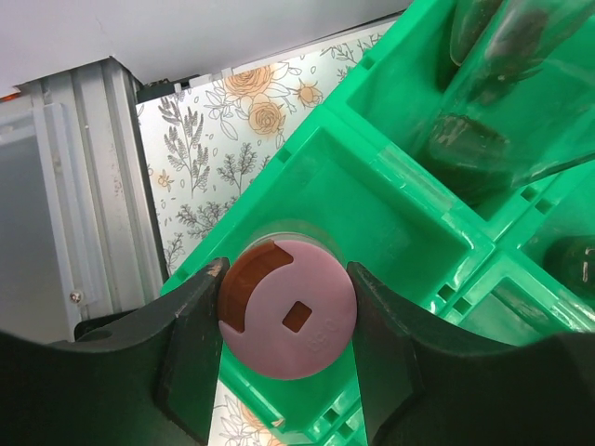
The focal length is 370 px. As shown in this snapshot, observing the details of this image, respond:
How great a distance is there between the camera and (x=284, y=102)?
28.8cm

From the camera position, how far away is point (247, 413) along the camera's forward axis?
10.87 inches

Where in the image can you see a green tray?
(372,195)

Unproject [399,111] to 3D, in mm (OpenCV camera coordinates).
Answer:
(82, -86, 273)

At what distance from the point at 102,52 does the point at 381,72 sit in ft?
0.75

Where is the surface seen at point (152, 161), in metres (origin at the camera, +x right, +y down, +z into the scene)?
(-0.114, -0.054, 0.301)

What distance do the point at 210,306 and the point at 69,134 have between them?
11.01 inches

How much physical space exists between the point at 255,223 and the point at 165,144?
0.434ft

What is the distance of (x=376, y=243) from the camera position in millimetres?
266

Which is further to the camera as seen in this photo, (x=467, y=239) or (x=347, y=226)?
(x=347, y=226)

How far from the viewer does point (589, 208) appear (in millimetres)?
251

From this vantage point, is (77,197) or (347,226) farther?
(77,197)

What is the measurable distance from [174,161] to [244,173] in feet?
0.20

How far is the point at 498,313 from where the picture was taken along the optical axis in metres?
0.25

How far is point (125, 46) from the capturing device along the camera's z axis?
292 millimetres

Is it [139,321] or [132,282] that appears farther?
[132,282]

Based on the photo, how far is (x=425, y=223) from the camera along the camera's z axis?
0.20 metres

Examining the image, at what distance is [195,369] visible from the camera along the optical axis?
10.2 cm
